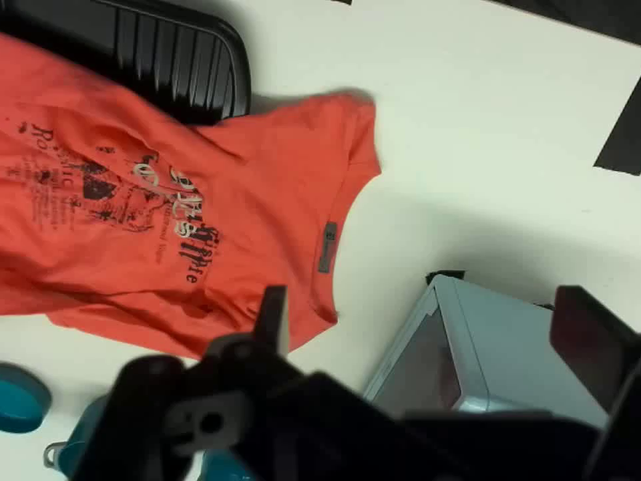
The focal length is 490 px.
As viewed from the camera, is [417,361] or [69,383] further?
[69,383]

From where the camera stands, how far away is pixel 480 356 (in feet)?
1.406

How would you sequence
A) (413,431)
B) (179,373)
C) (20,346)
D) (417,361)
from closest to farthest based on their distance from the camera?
(413,431), (179,373), (417,361), (20,346)

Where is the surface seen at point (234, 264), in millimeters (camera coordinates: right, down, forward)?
(-99, 28, 565)

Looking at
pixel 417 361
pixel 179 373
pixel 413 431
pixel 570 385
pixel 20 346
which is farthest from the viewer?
pixel 20 346

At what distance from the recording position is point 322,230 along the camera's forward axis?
1.770 ft

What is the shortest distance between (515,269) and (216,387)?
0.518m

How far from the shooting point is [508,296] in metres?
0.540

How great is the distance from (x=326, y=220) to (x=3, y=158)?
0.334 metres

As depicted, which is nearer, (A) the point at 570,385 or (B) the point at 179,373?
(B) the point at 179,373

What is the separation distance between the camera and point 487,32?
1.420 ft

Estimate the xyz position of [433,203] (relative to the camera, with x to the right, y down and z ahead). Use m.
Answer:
(0.121, -0.040, 0.525)

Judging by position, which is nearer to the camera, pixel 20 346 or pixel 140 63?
pixel 140 63

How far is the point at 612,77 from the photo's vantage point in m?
0.450

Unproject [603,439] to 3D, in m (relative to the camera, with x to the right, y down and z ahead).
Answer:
(0.045, 0.032, 0.078)

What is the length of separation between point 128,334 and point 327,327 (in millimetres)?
240

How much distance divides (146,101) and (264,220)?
162mm

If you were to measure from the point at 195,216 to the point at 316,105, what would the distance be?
18.4cm

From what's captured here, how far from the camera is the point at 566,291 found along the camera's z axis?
15.2 centimetres

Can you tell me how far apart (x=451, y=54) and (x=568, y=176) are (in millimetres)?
181

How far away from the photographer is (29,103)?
1.483ft

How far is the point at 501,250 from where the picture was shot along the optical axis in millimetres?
553

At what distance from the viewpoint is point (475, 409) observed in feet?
1.294
